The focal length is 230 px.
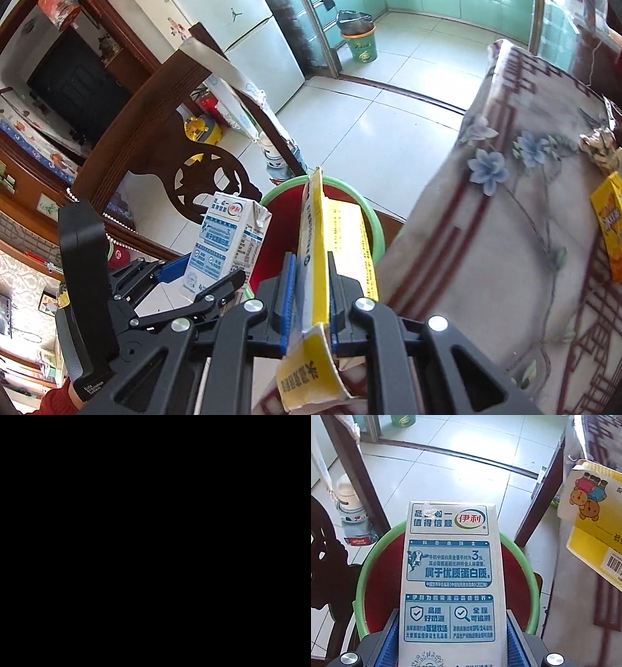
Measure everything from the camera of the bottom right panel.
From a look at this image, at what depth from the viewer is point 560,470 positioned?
2.191 ft

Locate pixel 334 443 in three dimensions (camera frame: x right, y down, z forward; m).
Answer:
(-0.212, -0.166, 0.307)

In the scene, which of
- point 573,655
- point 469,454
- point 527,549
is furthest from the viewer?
point 469,454

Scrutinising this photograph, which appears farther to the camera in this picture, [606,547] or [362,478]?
[362,478]

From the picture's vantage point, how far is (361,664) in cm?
6.8

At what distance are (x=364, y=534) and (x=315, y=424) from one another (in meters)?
1.124

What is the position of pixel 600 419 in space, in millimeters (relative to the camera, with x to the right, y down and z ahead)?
(344, -316, 450)

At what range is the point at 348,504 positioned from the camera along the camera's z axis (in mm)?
437

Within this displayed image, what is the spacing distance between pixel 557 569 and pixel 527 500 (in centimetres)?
107.4

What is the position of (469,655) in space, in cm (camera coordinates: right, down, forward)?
(0.2, 5.1, 9.2)

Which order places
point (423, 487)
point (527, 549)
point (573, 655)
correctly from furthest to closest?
point (423, 487)
point (527, 549)
point (573, 655)

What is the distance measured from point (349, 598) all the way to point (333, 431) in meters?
0.316

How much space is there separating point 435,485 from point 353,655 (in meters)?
1.263

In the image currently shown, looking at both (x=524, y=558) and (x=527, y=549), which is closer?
(x=524, y=558)

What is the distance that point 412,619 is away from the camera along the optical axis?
0.096 meters

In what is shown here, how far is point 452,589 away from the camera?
105 millimetres

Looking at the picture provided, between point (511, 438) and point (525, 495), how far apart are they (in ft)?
1.956

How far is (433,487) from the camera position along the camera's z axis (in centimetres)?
126.4

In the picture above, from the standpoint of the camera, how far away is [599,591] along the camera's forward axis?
214 mm

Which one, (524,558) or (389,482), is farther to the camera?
(389,482)

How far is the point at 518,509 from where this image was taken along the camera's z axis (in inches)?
48.30

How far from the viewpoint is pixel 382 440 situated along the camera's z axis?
58.68 inches

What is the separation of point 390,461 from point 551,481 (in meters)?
1.061
